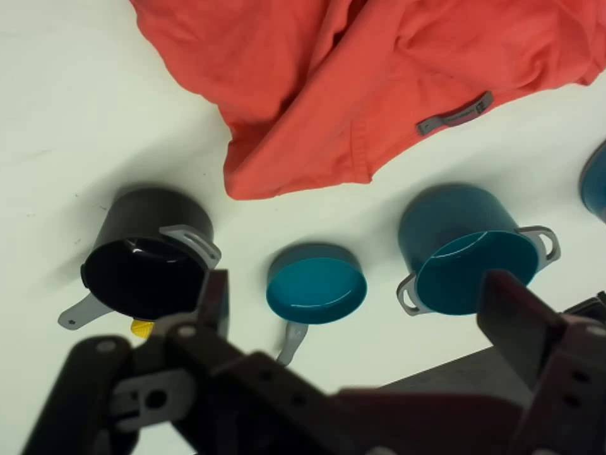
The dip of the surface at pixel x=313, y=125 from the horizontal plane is 22°.
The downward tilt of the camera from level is 49°.
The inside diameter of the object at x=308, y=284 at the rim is 0.101 metres.
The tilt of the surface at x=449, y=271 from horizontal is 71°.
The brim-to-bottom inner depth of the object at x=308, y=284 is 0.019 metres.
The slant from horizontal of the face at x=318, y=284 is 4°.
